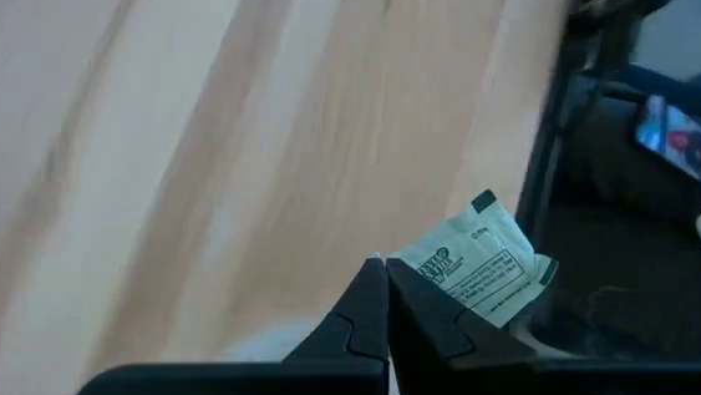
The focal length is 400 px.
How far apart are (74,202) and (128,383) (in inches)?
6.66

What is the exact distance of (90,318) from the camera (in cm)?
16.9

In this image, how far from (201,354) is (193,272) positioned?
3.8 centimetres

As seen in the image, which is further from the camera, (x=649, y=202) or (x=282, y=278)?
(x=649, y=202)

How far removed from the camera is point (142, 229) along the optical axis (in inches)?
7.01

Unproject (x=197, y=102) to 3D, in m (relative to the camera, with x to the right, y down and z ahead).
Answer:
(-0.073, -0.045, 0.190)

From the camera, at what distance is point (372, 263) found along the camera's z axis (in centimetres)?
10.2

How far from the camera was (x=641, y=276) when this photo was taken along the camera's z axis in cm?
56.7

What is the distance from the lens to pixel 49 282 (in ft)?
0.542

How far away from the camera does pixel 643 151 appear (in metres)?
0.554

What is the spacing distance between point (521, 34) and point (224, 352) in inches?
9.80

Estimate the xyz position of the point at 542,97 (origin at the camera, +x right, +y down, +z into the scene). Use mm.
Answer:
(120, -63, 255)

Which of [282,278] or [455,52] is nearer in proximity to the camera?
[282,278]

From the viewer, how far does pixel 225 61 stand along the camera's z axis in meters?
0.195

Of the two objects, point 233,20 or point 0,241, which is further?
point 233,20

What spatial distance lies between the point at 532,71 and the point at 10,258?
0.289 meters

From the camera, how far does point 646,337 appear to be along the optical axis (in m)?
0.575
